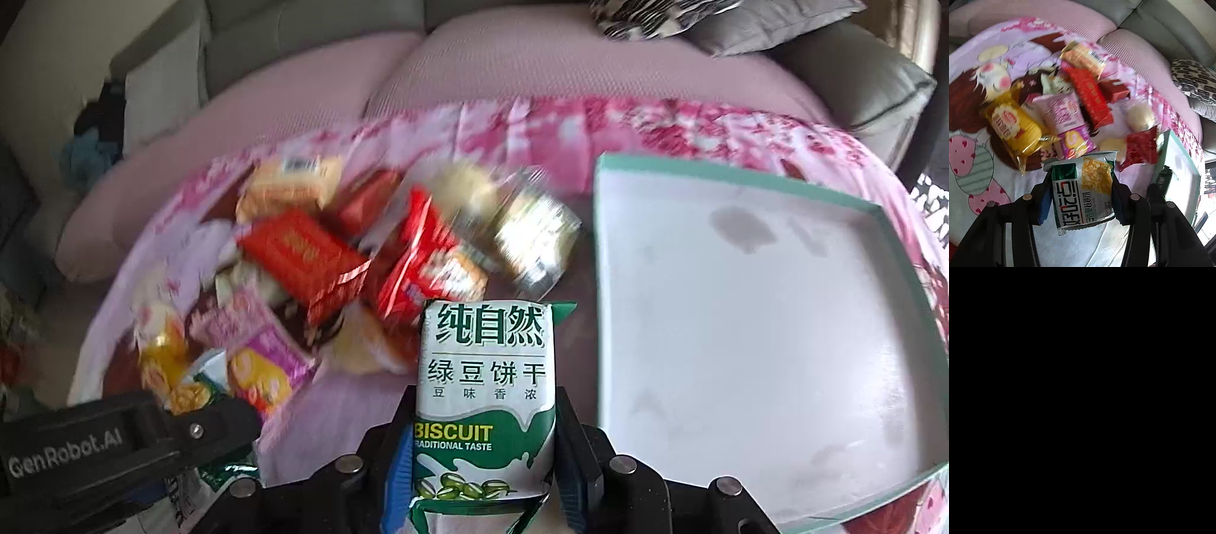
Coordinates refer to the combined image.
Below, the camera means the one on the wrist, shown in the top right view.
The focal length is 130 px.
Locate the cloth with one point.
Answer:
[953,180]

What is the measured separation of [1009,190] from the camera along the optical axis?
0.442ft

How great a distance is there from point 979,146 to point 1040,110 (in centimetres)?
10.4

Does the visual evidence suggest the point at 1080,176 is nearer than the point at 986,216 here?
No

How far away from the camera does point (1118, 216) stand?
0.071m

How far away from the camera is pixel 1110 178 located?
9.5 centimetres

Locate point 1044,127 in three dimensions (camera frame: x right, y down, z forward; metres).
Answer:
(-0.048, -0.008, 0.157)

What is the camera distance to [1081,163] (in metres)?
0.097

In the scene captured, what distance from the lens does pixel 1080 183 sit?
9.1 cm

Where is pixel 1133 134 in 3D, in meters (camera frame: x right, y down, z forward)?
(0.078, 0.001, 0.181)

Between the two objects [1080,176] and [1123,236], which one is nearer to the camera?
[1080,176]

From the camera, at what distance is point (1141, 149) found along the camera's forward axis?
0.560ft

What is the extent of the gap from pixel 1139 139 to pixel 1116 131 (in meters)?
0.064

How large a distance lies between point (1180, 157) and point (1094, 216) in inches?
14.60

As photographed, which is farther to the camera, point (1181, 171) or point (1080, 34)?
point (1080, 34)

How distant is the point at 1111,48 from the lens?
1.261ft

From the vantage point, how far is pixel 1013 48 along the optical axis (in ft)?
0.633

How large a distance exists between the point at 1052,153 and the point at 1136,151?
0.407ft
